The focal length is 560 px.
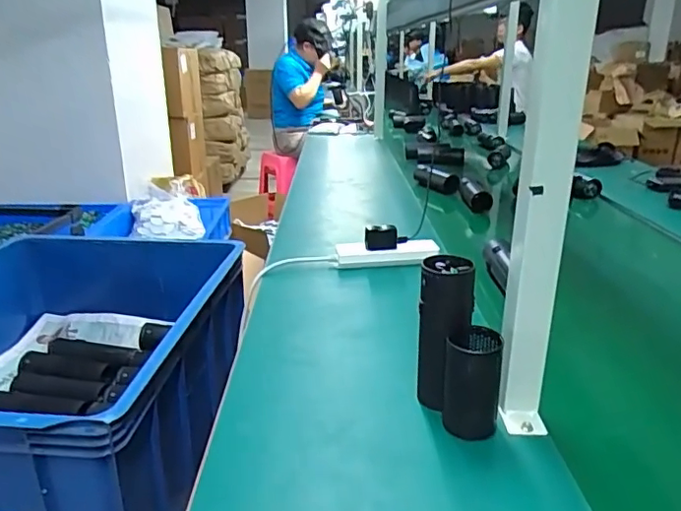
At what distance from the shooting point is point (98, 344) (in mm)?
1073

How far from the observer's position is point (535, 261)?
1.759 ft

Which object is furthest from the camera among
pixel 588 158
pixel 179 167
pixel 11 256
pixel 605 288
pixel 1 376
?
pixel 179 167

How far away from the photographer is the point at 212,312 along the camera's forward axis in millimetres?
915

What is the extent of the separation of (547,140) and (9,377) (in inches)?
38.09

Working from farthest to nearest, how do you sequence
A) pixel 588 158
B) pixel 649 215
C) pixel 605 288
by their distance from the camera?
pixel 588 158, pixel 605 288, pixel 649 215

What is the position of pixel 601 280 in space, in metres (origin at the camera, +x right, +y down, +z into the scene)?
(0.712, 0.067, 1.515)

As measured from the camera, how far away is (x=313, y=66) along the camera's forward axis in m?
2.818

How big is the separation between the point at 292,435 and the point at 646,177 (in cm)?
143.3

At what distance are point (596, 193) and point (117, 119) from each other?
1646 mm

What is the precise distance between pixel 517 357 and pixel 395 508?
0.200 meters

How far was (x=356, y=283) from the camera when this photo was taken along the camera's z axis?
0.942 m

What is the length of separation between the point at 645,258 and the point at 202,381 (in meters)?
1.169

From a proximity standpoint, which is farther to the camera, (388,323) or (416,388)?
(388,323)

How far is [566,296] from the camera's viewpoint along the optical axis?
63.09 inches

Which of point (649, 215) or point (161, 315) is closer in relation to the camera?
point (161, 315)

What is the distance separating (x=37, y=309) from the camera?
1152 millimetres

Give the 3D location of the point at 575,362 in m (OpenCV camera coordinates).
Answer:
(0.666, 0.305, 1.578)

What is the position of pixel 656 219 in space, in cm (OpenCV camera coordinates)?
(76.8, -8.8, 134.9)

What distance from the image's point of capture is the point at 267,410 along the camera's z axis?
60.8cm

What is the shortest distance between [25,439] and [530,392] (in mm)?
534

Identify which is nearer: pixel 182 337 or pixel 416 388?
pixel 416 388

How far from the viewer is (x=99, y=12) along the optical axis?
1900 millimetres
